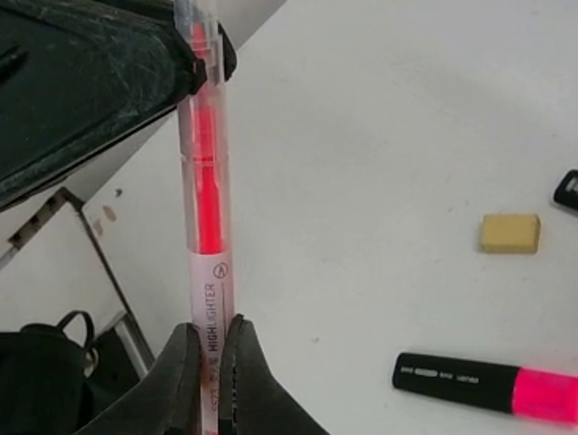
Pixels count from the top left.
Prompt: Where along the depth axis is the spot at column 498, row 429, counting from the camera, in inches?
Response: 13.8 in

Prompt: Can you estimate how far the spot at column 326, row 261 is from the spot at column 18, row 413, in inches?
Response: 9.2 in

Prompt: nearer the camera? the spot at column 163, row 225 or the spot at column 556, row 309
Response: the spot at column 556, row 309

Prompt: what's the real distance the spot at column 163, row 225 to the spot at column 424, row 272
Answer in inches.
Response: 10.4 in

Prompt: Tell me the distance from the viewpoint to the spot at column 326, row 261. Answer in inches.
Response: 18.3 in

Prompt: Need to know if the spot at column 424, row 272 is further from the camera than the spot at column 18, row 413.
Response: yes

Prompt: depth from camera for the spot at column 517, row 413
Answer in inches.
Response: 13.4 in

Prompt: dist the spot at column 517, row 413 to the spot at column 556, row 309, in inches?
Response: 2.7 in

